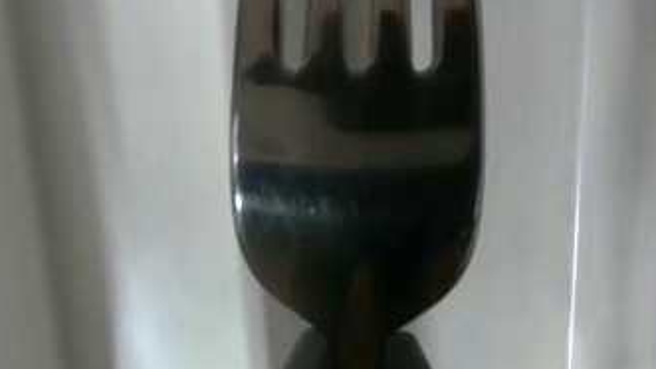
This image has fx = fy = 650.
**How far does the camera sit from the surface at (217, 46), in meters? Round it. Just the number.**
0.20

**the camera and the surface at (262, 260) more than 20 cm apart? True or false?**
False.

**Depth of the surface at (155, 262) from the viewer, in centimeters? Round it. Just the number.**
22

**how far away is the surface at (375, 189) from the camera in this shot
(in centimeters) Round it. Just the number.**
9

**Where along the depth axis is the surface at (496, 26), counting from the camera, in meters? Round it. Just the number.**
0.18

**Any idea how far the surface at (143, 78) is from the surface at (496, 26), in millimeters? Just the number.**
110

